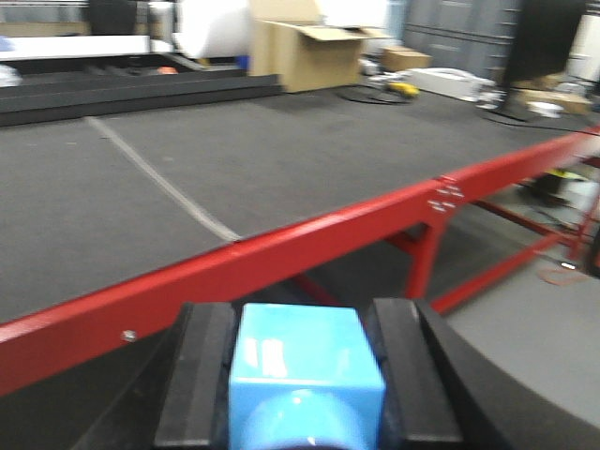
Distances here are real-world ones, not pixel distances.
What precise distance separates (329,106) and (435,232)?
75.4 cm

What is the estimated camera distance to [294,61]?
1.81m

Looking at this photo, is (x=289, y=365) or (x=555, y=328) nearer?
(x=289, y=365)

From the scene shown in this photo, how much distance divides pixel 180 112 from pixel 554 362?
1629 millimetres

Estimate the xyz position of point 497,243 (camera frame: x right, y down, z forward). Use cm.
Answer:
(109.2, 18.0, 255.9)

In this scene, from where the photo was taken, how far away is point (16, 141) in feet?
4.03

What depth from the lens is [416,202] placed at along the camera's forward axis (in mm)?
1117

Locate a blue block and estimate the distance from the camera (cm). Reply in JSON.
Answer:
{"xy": [306, 361], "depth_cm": 9.3}

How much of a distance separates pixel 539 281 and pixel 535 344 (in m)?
0.50

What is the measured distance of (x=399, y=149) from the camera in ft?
4.53

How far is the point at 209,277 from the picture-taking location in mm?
787

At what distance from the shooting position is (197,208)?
37.40 inches

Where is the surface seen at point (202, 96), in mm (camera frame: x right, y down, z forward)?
(-330, -404, 1655)

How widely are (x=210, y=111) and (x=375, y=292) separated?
1.06 m

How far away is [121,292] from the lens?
70.1 cm

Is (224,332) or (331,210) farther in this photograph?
(331,210)

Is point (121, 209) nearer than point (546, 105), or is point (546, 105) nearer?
point (121, 209)

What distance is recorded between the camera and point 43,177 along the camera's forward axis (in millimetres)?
1036
